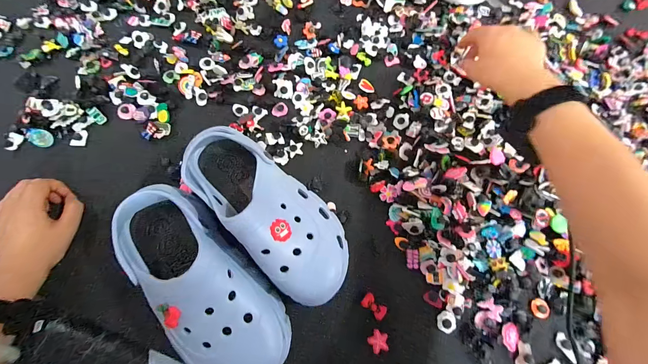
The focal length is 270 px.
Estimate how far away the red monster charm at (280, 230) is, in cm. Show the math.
Edge pixels: (280, 219), (280, 242)
Physical size: about 2.5 cm
Size in pixels = 242 - 219 = 23 px
Depth = focal length * physical size / size in pixels = 270 * 2.5 / 23 = 29.3 cm
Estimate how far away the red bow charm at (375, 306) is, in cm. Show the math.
Edge pixels: (363, 296), (385, 316)
Physical size: about 3.6 cm
Size in pixels = sqrt((385 - 363)^2 + (316 - 296)^2) = 30 px
Depth = focal length * physical size / size in pixels = 270 * 3.6 / 30 = 32.4 cm
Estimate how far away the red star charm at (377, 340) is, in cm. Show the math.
Edge pixels: (377, 329), (377, 354)
Physical size: about 3.1 cm
Size in pixels = 354 - 329 = 25 px
Depth = focal length * physical size / size in pixels = 270 * 3.1 / 25 = 33.5 cm
